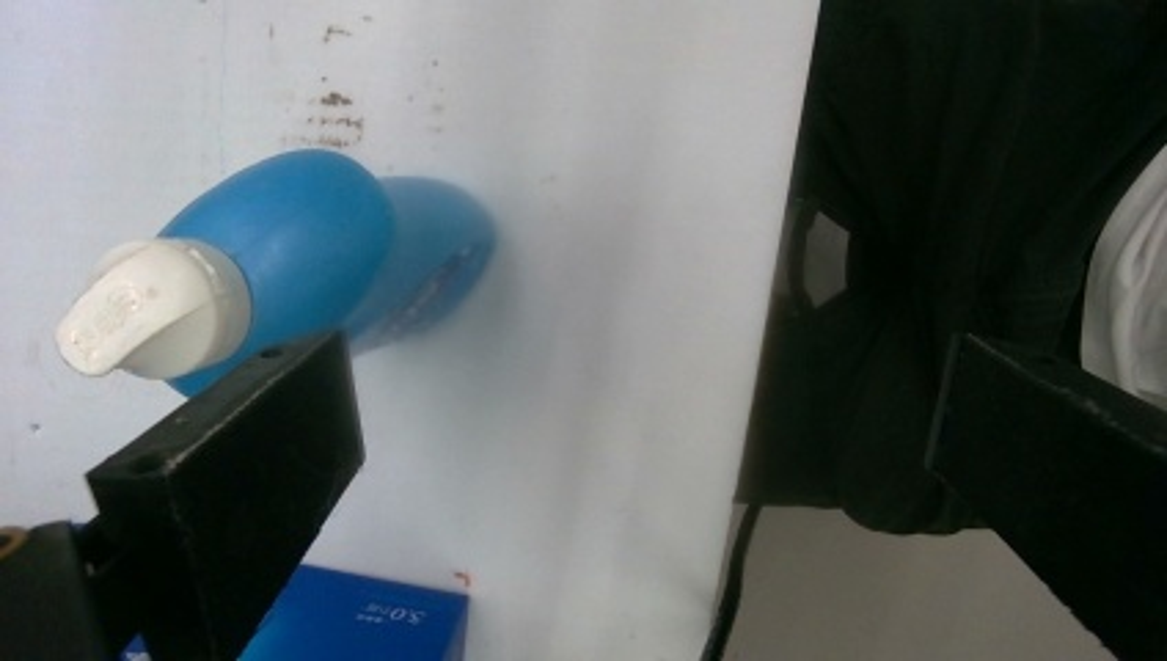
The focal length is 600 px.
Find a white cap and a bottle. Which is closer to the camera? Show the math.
White cap: pixel (155, 323), depth ≈ 13.4 cm
Bottle: pixel (315, 249), depth ≈ 16.1 cm
Depths: 13.4 < 16.1
Answer: white cap
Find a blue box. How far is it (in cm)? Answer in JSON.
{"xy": [342, 615], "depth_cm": 31.6}
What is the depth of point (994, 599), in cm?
101.7
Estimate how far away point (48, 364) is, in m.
0.34
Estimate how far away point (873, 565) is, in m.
1.01
